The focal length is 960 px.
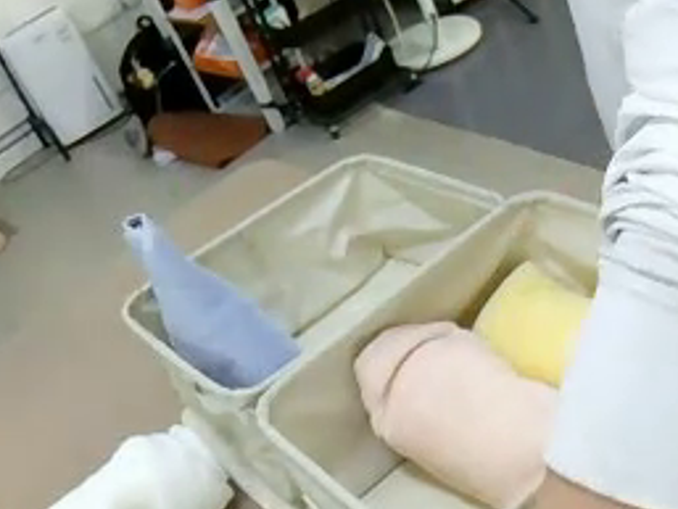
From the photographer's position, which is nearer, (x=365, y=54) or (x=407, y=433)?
(x=407, y=433)

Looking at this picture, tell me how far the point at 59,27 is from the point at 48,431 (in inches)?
140.90

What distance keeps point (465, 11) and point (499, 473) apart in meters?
3.430

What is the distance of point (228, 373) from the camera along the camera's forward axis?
0.754 m

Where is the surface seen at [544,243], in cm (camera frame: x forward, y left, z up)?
(71.4, -15.5, 1.0)

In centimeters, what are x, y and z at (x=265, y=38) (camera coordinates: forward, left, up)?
(333.0, 25.7, 76.8)

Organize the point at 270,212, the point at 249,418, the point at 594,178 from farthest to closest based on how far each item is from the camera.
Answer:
the point at 594,178, the point at 270,212, the point at 249,418

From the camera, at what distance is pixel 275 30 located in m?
3.262

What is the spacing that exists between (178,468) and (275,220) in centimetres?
26.3

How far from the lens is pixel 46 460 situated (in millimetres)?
913

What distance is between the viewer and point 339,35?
11.138 ft

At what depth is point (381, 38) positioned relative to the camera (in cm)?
345.9

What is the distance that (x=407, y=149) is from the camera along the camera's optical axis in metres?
3.044

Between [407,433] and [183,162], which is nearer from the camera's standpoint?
[407,433]

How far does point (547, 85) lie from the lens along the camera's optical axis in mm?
3045

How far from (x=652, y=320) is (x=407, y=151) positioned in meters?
2.678

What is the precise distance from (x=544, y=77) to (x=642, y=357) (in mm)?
2824

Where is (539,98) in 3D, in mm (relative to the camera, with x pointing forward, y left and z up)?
(3003, -638, 506)

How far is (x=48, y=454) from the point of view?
0.916 metres

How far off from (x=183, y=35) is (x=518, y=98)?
1.581 metres

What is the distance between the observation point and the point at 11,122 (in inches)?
172.45

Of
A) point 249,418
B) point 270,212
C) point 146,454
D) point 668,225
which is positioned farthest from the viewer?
point 270,212
